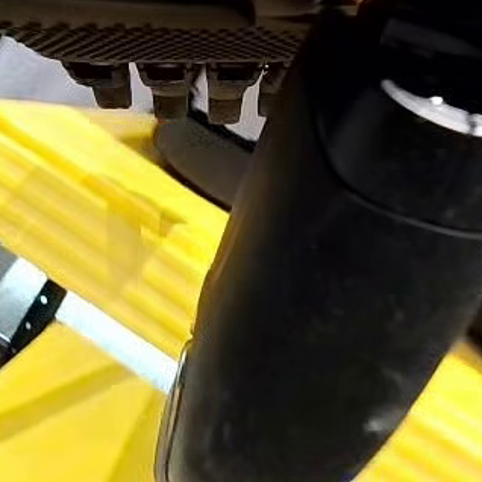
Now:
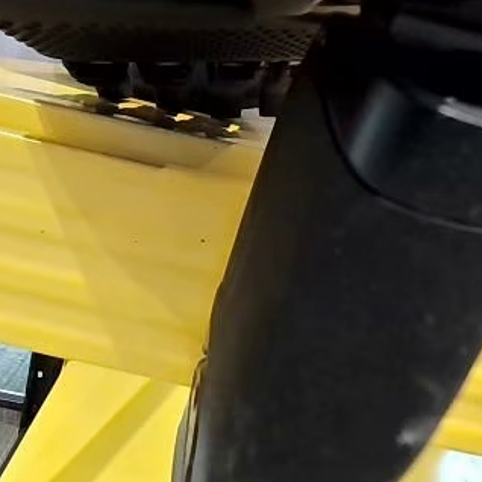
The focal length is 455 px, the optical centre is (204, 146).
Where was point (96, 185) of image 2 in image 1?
[122, 232]
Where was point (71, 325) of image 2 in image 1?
[87, 286]
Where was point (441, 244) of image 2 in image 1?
on the gripper
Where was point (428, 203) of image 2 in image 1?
on the gripper
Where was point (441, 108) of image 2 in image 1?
moved
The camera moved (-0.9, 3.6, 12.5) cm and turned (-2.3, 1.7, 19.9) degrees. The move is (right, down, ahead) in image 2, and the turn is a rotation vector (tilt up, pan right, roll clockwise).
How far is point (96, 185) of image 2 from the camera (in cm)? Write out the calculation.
Match in image 1: (122, 232)
Lens distortion: small
Corrected for the turn = (122, 232) rotated by (2.3, -1.7, -19.9) degrees = (140, 239)
Disparity in y = 239 - 185 = 54 px
Pixels from centre = 239 - 146 = 93 px
Depth = (focal length * move down - pixels from centre * move ahead) / disparity = (455 * 3.6 - 93 * 12.5) / 54 = (1638 - 1162.5) / 54 = 475.5 / 54 = 8.8 cm
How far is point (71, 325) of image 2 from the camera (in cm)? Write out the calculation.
Match in image 1: (87, 286)
Lens distortion: small
Corrected for the turn = (87, 286) rotated by (2.3, -1.7, -19.9) degrees = (126, 301)
Disparity in x = 126 - 71 = 55 px
Pixels from centre = 126 - 204 = -78 px
Depth = (focal length * move right - pixels from centre * move ahead) / disparity = (455 * (-0.9) - (-78) * 12.5) / 55 = (-409.5 - (-975)) / 55 = 565.5 / 55 = 10.3 cm
